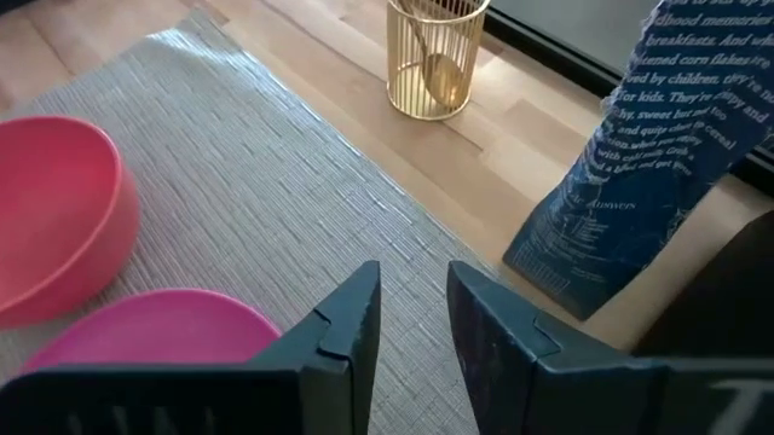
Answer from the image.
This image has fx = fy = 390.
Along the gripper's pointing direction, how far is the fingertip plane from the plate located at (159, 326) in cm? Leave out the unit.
12.1
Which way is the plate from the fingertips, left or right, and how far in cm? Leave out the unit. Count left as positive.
16.1
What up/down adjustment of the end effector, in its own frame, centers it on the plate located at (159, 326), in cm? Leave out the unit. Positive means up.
-10.4
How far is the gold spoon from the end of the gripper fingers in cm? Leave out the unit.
25.5
